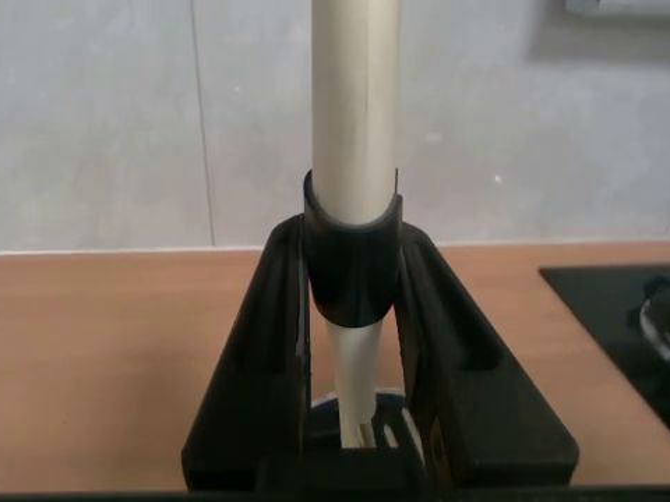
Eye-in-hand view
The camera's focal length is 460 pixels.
> Need the closer of the spot at pixel 522,127 and the spot at pixel 39,27 to the camera.
the spot at pixel 39,27
> Is the spot at pixel 36,424 or the spot at pixel 422,80 the nearer one?
the spot at pixel 36,424
> Depth estimate for the spot at pixel 510,161, please. I need it in centimetres.
68.1 centimetres
> Estimate the camera's range to the spot at pixel 210,36. I need it in centimetres.
54.3 centimetres
